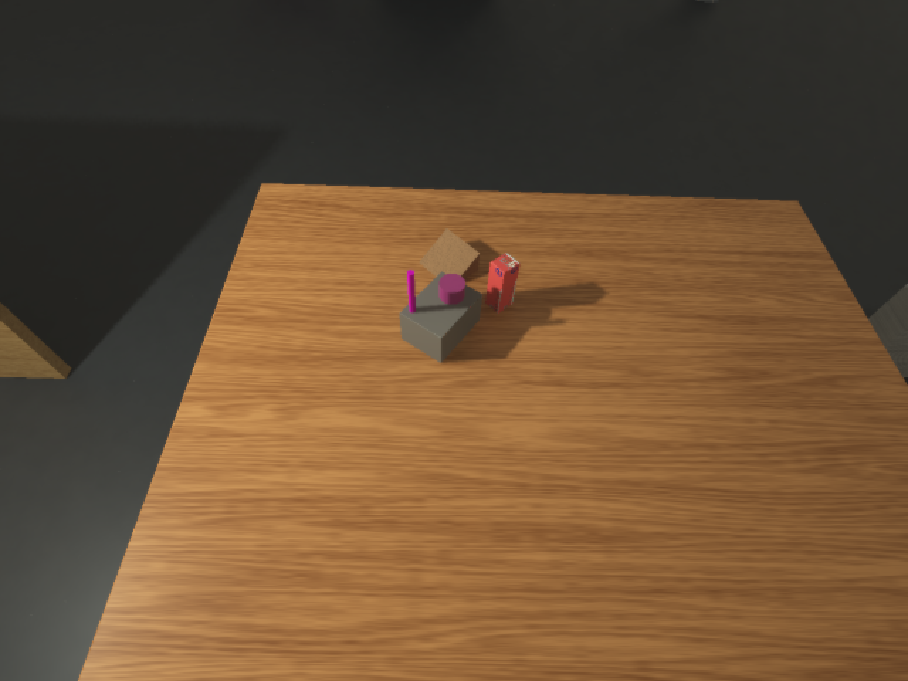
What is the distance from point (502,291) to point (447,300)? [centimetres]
7.0 cm.
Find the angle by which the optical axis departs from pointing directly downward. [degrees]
36 deg.
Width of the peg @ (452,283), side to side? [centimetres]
2.8 cm.
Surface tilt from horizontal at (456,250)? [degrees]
32 deg.
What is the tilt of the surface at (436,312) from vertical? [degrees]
90 deg.
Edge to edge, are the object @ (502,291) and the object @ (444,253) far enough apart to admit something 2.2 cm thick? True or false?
True.
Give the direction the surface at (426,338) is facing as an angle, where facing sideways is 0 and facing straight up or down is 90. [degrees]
1 deg.
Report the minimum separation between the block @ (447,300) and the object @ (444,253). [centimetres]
1.9 cm.
